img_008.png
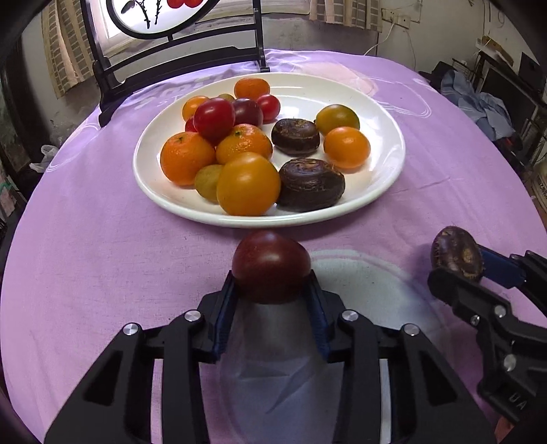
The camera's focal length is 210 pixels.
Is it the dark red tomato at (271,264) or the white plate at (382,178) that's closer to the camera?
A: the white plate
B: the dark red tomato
B
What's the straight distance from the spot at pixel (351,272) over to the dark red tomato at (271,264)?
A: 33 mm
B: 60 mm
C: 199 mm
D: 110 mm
B
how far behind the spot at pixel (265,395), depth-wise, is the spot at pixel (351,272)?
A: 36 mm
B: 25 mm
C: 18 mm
A
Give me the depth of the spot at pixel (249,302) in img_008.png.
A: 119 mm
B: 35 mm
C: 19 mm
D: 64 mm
A
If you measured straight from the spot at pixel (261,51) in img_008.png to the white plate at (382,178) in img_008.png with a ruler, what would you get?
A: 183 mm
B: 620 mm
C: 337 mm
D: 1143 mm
C
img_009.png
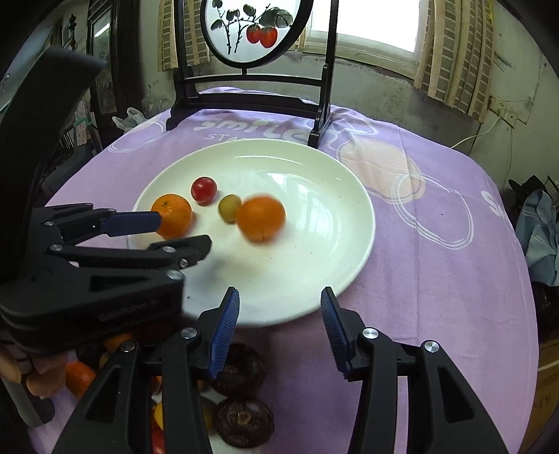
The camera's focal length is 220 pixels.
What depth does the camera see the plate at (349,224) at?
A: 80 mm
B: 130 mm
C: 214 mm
C
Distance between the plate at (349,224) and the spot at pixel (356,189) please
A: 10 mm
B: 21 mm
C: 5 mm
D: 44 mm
D
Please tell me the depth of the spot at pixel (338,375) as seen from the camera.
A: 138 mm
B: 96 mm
A
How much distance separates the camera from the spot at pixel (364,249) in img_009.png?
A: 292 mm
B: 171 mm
B
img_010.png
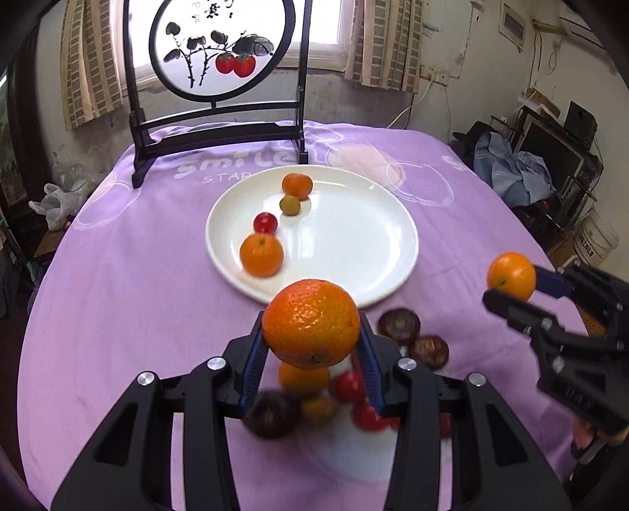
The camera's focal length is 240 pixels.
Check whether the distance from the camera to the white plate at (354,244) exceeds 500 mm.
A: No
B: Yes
A
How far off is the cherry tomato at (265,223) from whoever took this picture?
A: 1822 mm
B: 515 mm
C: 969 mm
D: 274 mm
D
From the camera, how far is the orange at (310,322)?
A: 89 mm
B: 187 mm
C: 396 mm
A
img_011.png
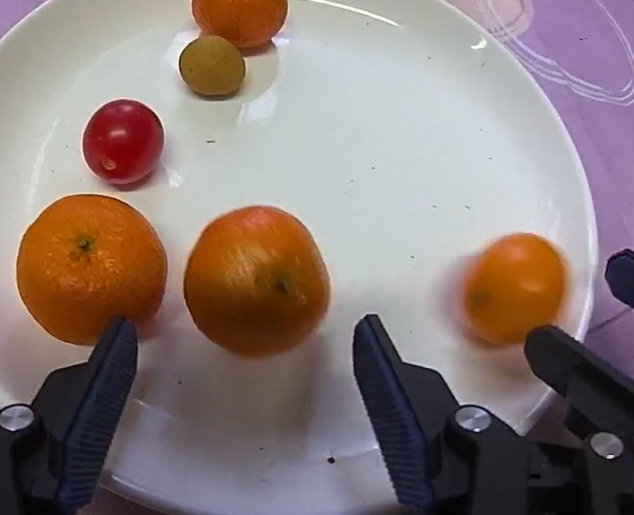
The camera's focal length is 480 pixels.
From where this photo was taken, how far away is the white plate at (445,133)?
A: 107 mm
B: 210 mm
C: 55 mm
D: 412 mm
B
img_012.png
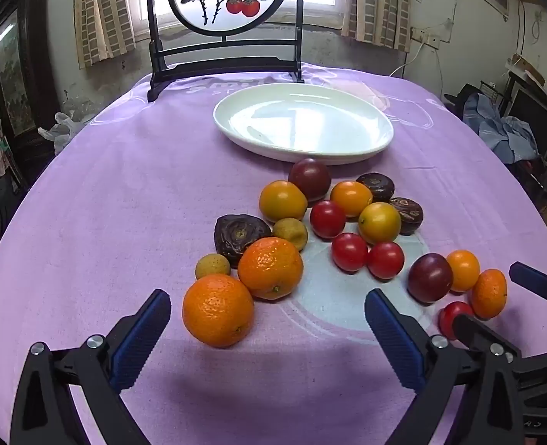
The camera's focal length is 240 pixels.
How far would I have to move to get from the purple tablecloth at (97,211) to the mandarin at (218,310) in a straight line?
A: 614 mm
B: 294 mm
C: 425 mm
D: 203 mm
D
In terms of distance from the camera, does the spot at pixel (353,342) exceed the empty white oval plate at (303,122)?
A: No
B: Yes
A
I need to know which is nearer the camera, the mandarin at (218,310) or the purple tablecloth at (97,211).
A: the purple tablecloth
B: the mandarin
B
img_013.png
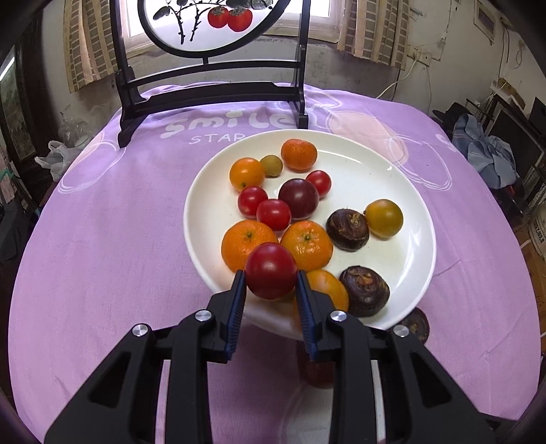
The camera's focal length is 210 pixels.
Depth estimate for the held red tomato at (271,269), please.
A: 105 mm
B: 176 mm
A
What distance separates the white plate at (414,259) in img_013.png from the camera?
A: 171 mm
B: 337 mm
A
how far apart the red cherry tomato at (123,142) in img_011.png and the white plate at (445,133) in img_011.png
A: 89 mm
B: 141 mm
B
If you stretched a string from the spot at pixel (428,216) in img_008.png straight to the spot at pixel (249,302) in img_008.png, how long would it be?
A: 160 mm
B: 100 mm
A
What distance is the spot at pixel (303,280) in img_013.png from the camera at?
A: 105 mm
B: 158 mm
A
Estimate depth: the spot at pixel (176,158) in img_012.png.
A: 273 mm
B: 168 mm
A
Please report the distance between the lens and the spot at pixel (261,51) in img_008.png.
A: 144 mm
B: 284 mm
B
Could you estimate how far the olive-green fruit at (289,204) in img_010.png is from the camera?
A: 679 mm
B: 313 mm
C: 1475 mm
B
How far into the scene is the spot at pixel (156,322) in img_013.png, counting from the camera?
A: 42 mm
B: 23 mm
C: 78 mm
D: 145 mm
D
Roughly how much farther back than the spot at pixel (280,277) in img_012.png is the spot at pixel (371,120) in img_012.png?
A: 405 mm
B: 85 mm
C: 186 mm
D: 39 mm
C
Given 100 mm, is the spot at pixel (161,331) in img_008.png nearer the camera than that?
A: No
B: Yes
B
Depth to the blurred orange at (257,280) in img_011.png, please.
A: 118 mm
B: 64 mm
A
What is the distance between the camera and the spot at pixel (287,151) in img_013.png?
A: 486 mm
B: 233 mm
B
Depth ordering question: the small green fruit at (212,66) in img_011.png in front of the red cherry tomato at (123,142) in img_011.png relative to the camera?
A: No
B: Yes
A
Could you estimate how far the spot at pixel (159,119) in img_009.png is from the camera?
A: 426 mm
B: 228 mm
A
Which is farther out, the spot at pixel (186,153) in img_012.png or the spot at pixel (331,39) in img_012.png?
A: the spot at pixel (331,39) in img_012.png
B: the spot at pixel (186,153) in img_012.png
A
